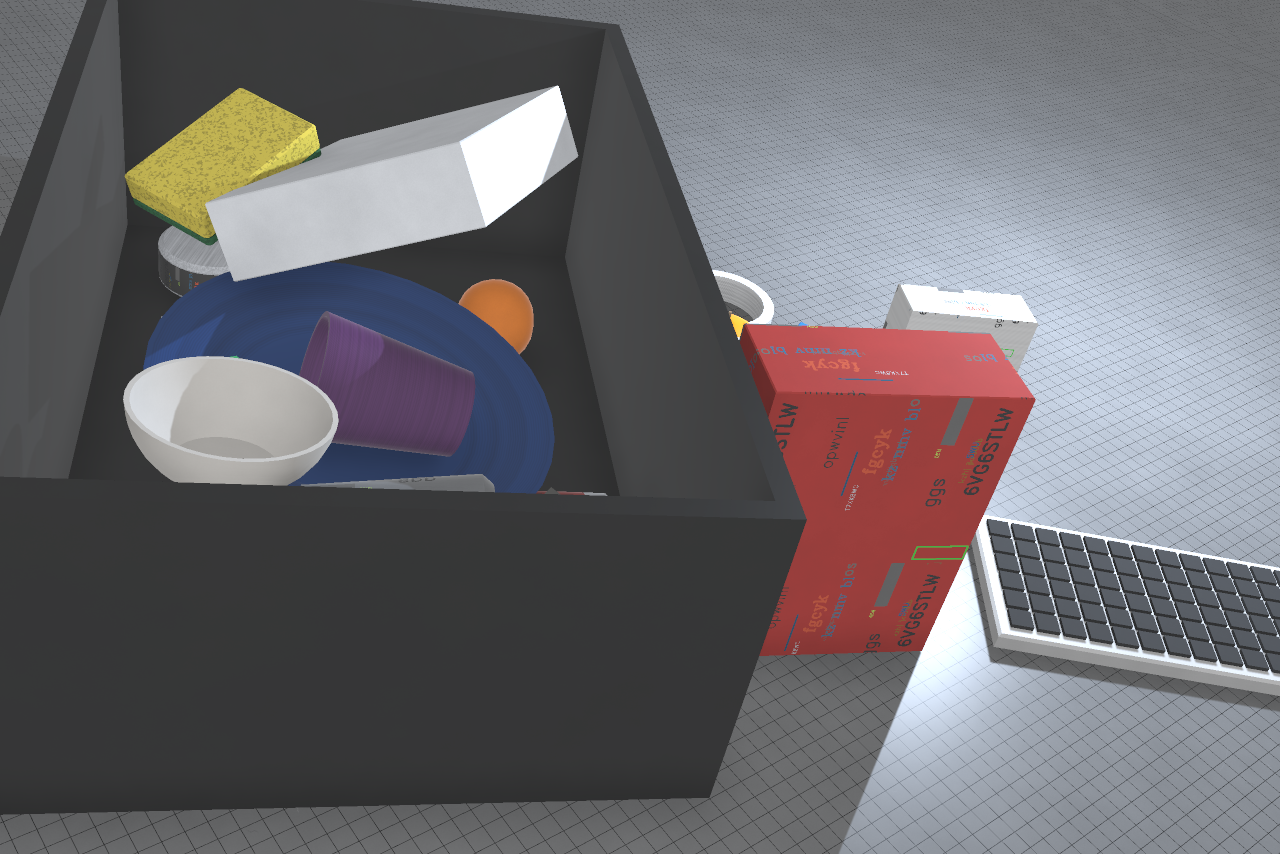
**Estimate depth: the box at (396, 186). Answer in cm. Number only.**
85.5

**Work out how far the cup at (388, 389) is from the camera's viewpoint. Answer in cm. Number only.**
83.2

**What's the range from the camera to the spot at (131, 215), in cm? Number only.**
114.8

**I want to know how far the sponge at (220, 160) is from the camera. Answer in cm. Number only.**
94.1

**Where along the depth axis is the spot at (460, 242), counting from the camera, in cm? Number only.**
121.7

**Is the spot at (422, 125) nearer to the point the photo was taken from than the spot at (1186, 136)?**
yes

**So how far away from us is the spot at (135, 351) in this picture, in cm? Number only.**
102.2

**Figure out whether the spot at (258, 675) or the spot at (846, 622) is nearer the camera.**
spot at (258, 675)

